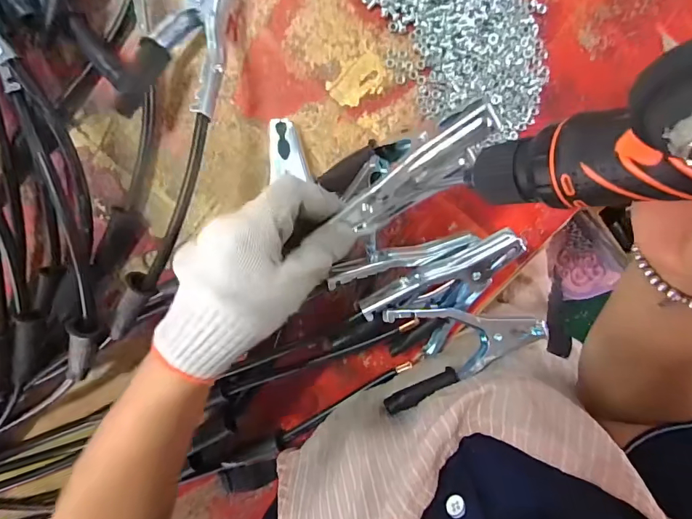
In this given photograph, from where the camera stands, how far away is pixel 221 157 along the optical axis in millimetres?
393

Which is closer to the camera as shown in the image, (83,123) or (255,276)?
(255,276)

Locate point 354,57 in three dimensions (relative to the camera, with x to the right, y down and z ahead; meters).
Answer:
(0.008, -0.175, 0.380)

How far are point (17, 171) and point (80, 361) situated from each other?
6.66 inches

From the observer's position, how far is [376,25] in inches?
14.74

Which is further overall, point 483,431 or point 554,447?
point 483,431

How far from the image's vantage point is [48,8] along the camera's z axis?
343 mm

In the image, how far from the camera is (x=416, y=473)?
22.0cm

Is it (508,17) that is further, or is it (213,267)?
(508,17)

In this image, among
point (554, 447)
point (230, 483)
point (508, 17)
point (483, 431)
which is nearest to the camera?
point (554, 447)

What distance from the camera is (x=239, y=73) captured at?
381 mm

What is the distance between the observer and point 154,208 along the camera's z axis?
0.401 metres

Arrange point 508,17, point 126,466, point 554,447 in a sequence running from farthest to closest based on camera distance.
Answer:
point 508,17 > point 126,466 > point 554,447

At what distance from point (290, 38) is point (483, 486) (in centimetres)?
36.7

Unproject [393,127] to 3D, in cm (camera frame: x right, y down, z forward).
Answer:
(4.3, -11.8, 38.8)

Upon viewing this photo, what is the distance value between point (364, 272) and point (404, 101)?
0.537ft

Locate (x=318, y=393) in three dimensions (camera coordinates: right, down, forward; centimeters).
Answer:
(-2.6, 13.1, 42.2)

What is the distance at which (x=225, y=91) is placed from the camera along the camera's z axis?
382 mm

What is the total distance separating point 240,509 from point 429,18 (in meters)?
0.493

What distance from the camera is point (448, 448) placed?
0.782 ft

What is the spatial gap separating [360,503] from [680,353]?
190mm

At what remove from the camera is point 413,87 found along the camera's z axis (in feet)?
1.247

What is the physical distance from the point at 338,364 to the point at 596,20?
39.2 cm
